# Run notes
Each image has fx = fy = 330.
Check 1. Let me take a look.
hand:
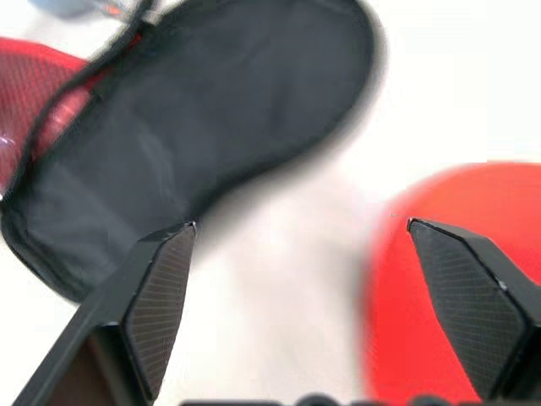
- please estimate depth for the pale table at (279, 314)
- 0.170 meters.
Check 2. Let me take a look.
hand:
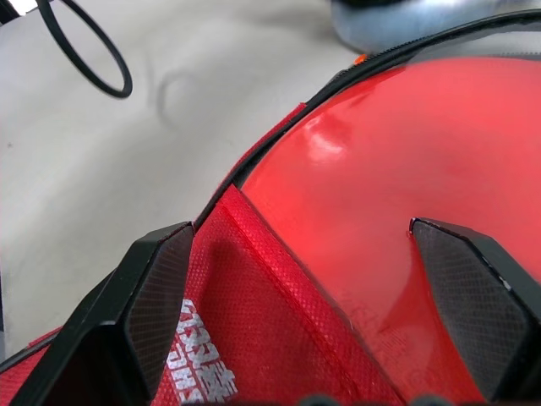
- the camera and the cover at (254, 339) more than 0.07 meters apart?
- Yes.
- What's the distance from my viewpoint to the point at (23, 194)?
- 0.195 meters.
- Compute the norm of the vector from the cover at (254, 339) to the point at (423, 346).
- 0.047 meters.
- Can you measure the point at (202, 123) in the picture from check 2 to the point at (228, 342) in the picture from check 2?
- 0.135 meters.
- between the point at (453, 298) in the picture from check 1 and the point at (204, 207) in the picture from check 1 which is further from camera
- The point at (204, 207) in the picture from check 1.
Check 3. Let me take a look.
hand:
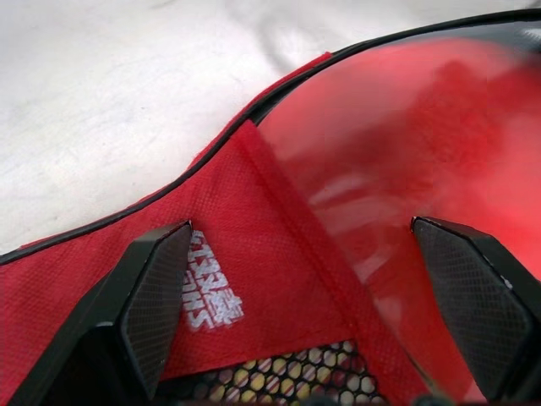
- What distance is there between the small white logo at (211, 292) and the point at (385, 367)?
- 0.049 meters.
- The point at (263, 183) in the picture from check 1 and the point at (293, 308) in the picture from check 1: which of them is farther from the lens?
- The point at (263, 183) in the picture from check 1.
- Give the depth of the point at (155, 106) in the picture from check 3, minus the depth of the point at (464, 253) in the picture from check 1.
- 0.085 meters.
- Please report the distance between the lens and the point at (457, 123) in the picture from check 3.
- 0.122 meters.
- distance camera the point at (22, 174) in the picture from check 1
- 0.216 meters.
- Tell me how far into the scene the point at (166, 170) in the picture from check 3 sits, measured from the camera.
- 0.142 meters.
